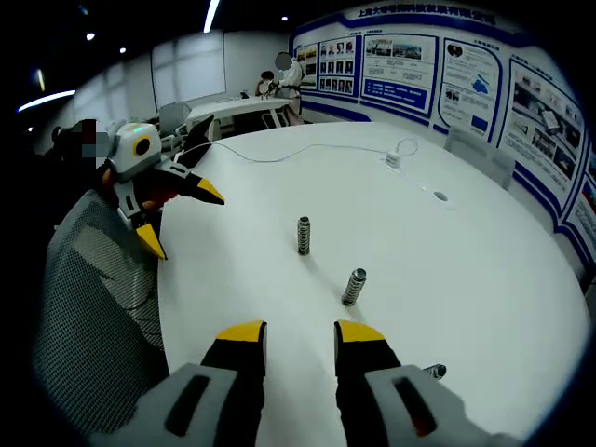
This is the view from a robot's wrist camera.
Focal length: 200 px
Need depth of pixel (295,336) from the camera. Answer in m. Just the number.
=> 0.181
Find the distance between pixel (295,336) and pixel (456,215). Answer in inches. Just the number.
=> 16.0
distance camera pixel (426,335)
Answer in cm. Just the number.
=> 16.9
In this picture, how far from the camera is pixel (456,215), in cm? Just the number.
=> 33.6
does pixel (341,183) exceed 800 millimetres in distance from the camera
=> No.
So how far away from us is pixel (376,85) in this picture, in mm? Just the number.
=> 1935
